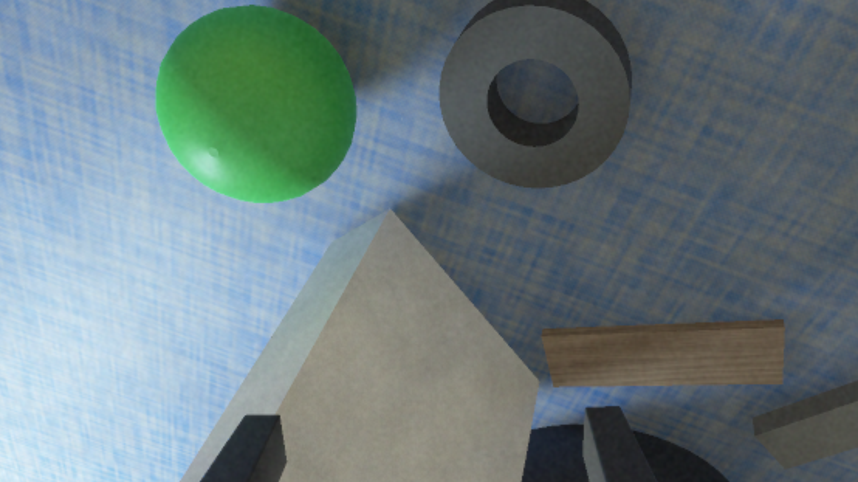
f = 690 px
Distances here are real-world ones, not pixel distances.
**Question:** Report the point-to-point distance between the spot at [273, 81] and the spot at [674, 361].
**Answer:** 209 mm

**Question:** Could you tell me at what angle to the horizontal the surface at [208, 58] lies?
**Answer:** 50 deg

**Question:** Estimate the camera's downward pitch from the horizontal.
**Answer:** 51 deg

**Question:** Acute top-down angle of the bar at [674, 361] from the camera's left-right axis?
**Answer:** 16 deg

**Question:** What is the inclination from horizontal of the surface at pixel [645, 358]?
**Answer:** 0 deg

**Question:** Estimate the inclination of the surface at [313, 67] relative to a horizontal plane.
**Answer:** 78 deg

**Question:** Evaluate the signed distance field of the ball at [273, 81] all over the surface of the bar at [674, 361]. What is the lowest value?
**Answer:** 125 mm

